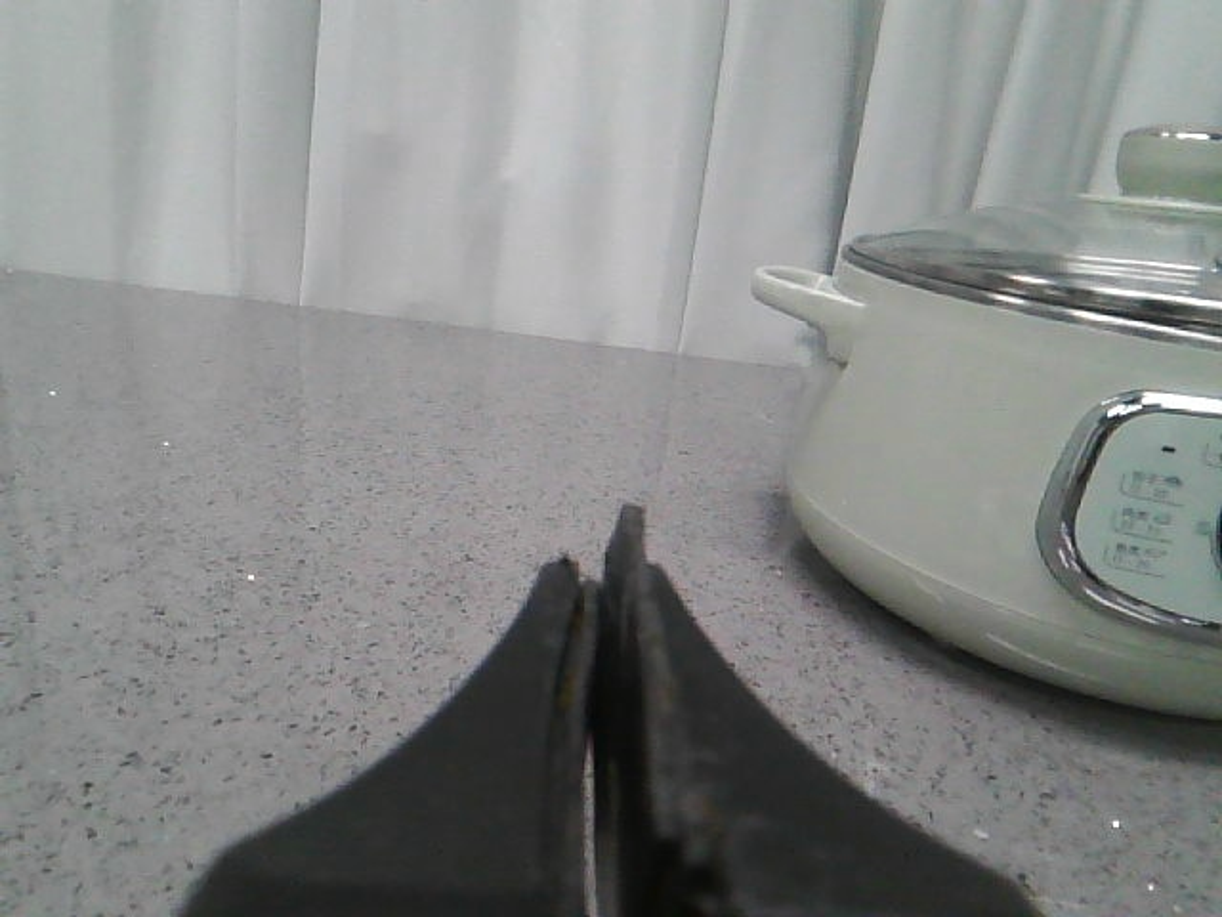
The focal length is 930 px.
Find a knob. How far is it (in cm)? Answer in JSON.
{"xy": [1169, 161], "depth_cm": 35.7}
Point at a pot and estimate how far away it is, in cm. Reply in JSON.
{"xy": [993, 478], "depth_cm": 30.9}
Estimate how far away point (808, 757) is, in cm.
7.6
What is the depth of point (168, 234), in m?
0.76
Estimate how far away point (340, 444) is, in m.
0.48
